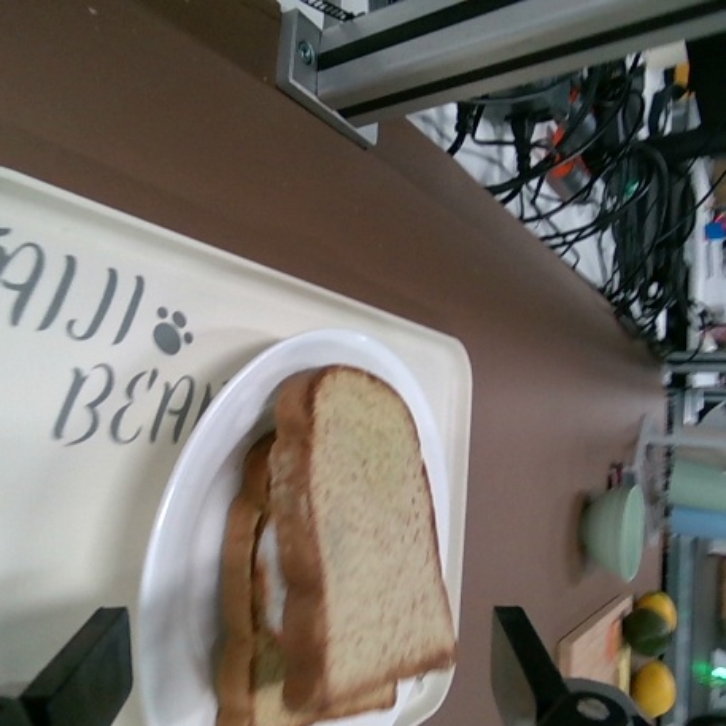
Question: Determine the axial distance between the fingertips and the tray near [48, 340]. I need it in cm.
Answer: 5.4

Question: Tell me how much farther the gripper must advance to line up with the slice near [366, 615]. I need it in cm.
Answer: 7.7

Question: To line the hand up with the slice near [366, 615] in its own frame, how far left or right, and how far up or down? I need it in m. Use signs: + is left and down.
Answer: (-0.016, 0.035)

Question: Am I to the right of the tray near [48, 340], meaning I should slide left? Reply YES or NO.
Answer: YES

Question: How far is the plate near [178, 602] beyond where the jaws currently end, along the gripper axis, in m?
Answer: 0.089

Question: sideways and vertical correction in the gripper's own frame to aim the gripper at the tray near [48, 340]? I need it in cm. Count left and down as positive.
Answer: (9.5, -7.4)

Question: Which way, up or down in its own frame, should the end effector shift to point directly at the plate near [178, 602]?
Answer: down

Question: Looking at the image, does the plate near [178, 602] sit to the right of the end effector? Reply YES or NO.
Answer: NO

